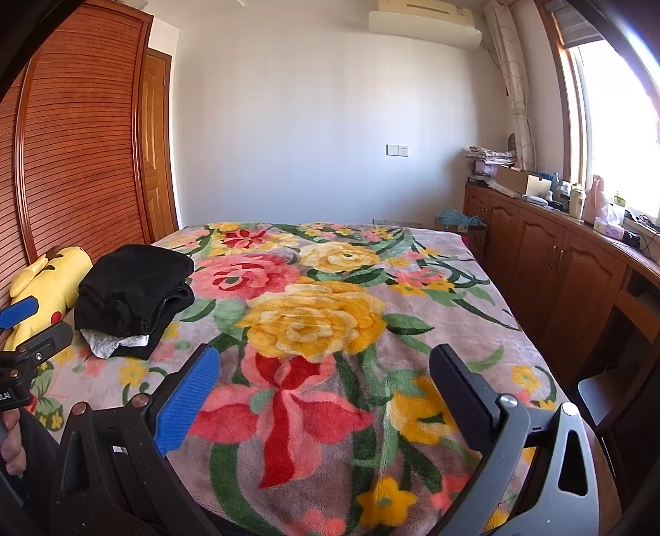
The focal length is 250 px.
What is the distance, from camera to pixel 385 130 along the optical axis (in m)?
1.619

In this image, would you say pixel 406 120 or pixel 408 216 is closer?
pixel 406 120

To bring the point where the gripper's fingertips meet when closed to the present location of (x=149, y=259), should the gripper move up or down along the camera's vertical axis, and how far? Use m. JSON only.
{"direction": "up", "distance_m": 0.083}

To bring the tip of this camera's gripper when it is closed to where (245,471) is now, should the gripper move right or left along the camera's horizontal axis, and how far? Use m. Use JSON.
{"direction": "left", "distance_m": 0.105}

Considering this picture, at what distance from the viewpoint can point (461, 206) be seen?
1.794 meters

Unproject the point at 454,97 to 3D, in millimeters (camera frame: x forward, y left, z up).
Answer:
(1409, -1030, 1400)

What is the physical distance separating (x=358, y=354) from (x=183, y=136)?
223.5 cm

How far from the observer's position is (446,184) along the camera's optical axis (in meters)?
1.743

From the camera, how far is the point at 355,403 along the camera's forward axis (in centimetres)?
37.4

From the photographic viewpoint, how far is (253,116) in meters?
1.635

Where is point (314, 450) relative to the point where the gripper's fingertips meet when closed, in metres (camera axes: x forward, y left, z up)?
(0.171, 0.012, -0.208)

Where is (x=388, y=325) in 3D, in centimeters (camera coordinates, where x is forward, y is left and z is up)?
(54.8, -14.7, -10.8)

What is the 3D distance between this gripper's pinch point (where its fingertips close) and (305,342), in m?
0.393

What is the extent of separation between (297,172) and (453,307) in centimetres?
159.1

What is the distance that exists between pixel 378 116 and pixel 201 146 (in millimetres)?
1442

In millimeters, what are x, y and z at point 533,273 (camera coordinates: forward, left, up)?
(966, -1076, 20)

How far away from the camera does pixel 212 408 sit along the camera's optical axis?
0.354 metres

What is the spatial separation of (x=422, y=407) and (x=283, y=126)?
1.933 metres

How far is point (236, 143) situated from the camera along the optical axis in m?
1.736

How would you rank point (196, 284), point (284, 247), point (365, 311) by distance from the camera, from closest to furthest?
point (365, 311) < point (196, 284) < point (284, 247)

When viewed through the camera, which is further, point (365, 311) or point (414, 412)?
point (365, 311)

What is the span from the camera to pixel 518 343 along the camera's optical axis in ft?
1.524

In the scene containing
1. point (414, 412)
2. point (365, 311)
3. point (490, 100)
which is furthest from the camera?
point (490, 100)

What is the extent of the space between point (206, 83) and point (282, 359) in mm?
2229

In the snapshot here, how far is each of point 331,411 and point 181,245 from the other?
97.0 centimetres

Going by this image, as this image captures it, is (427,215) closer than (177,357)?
No

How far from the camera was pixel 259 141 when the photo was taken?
1.724 m
